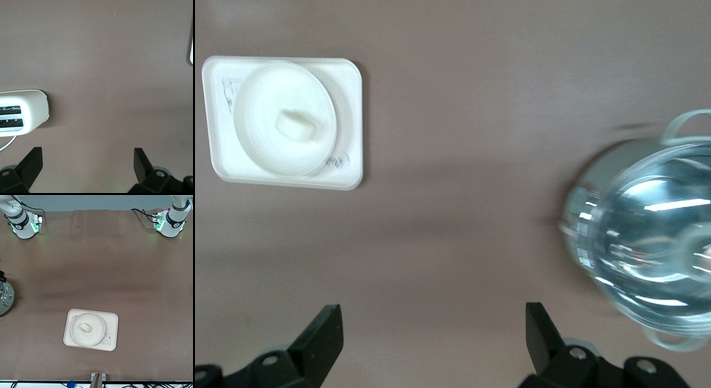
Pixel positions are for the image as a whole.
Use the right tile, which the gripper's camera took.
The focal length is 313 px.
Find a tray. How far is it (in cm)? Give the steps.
Position in the image: (352, 121)
Edges: (281, 184), (283, 57)
Apparent size = sqrt((283 - 281)^2 + (184 - 57)^2) = 127 px
True size ≈ 22.6 cm
Depth = focal length * true size / apparent size = 313 * 22.6 / 127 = 55.7 cm
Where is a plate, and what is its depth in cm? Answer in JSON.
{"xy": [259, 106], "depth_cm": 56.2}
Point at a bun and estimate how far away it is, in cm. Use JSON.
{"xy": [298, 123], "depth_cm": 52.3}
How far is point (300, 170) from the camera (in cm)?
57.1
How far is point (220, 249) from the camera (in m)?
0.639
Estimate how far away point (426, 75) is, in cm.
50.8
